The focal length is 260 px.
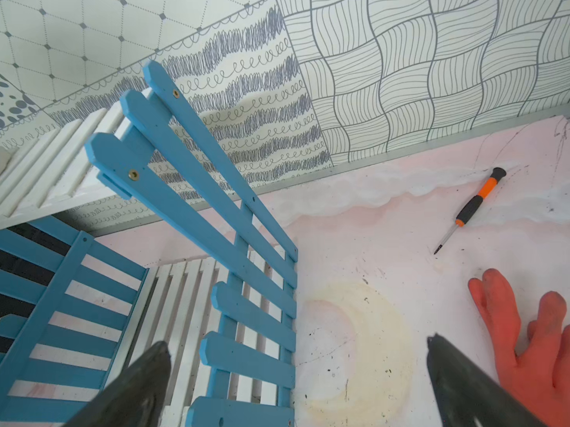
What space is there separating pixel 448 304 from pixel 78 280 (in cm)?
48.9

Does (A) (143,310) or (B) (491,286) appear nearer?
(B) (491,286)

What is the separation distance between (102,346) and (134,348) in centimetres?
4.5

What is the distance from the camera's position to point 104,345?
1.337ft

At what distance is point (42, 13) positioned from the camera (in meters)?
0.326

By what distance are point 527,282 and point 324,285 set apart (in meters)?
0.225

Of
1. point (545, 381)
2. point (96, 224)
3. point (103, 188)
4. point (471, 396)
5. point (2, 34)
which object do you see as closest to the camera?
point (471, 396)

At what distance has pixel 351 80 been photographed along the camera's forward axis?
1.214ft

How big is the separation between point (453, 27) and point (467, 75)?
74 millimetres

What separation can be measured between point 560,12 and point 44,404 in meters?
0.762

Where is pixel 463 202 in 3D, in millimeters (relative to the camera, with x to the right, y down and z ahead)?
(244, -15, 348)

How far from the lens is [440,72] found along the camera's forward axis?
355mm

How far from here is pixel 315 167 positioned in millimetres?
502

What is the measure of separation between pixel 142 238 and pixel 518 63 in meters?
0.715

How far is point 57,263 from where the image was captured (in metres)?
0.370

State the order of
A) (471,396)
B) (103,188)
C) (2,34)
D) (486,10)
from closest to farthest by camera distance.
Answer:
(471,396), (103,188), (486,10), (2,34)

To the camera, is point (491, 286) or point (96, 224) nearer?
point (491, 286)

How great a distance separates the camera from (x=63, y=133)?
23.4 centimetres

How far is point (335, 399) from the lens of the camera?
0.291 metres

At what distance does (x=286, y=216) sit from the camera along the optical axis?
45.9 cm

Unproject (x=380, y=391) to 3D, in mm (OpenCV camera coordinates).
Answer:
(101, 174, 279)

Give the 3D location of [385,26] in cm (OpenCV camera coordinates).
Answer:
(12.5, -21.7, 31.5)

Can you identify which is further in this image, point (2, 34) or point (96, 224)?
point (96, 224)
